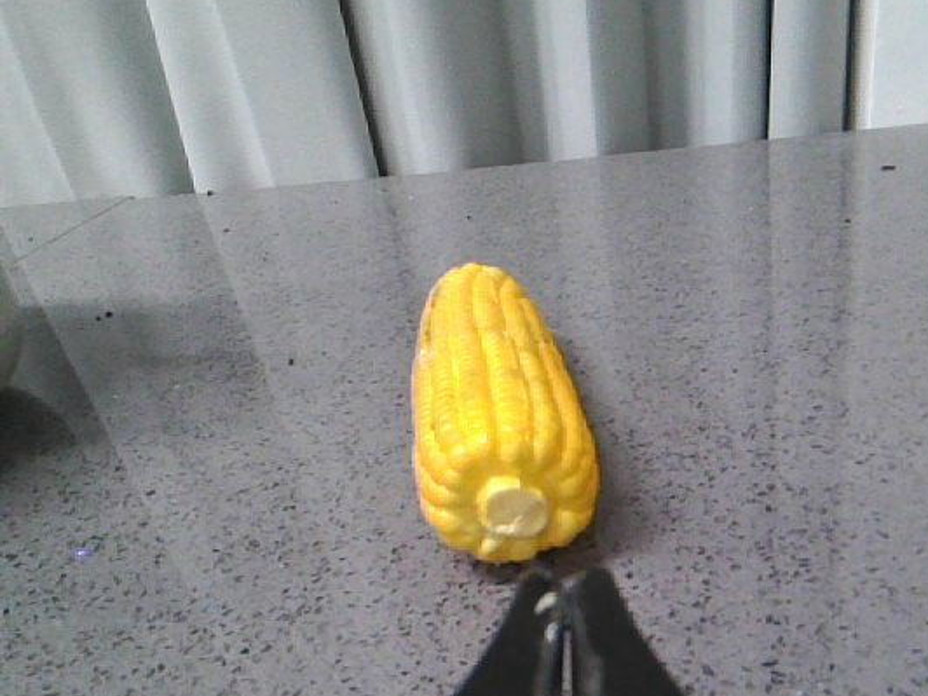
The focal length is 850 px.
[request] The distance from the gripper fingertips to the corn at (x=499, y=417) is what? Answer in a sentence.
[reply] That's about 108 mm.
